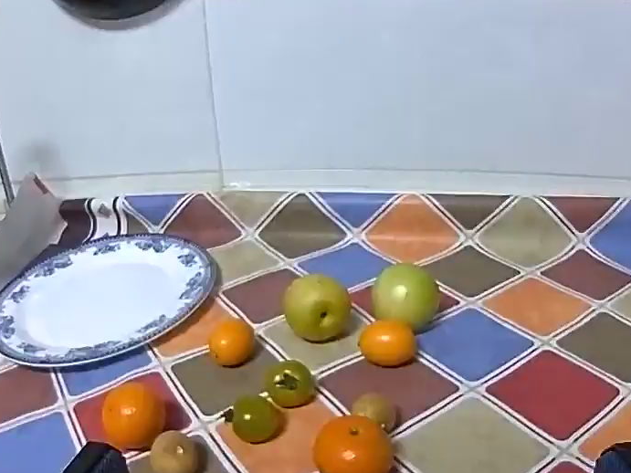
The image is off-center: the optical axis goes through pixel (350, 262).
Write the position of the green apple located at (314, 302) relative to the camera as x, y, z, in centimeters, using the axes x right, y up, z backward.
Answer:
[-3.2, -1.7, -39.0]
